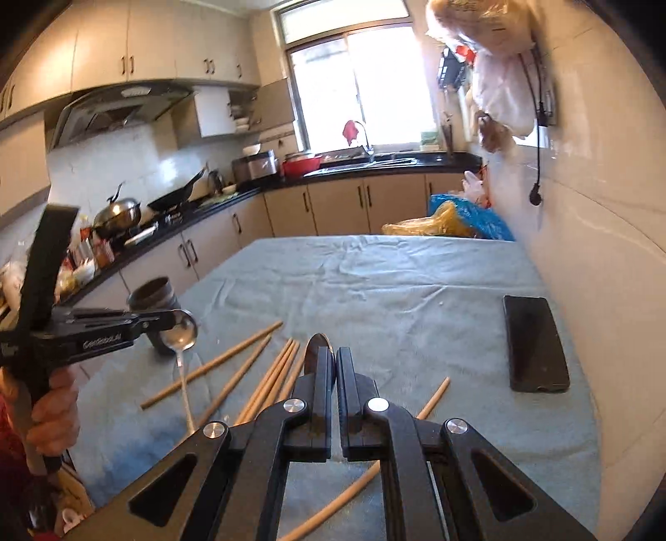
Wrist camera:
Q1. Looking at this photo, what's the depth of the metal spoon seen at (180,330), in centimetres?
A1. 22.8

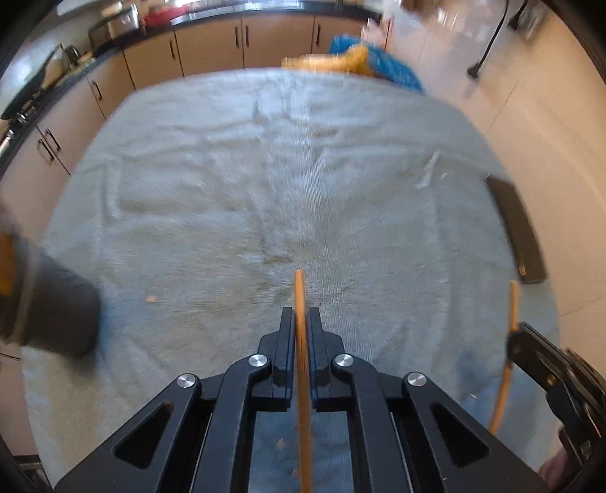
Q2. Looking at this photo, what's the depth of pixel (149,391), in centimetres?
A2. 12.2

